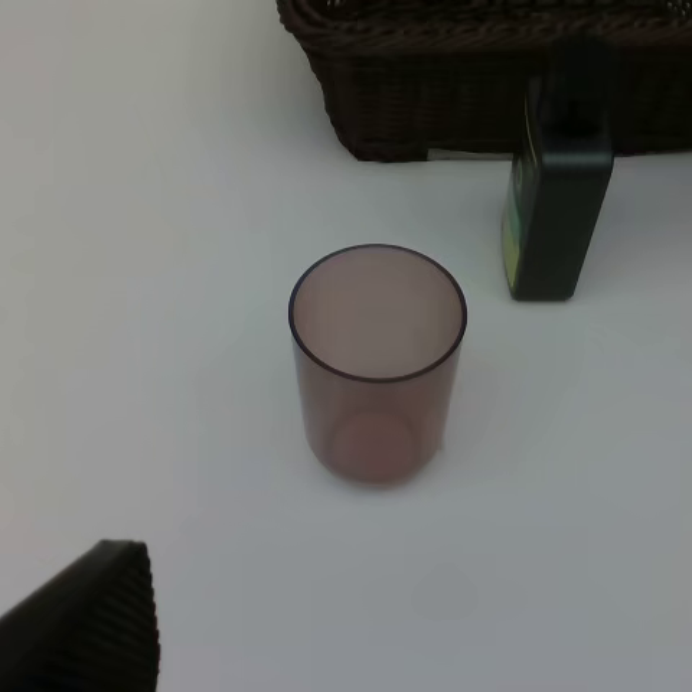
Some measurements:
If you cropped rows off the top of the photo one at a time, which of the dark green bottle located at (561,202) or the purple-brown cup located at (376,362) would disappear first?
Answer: the dark green bottle
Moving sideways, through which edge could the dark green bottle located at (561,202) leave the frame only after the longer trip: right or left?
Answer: left
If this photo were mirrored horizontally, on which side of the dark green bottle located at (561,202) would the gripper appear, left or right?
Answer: right
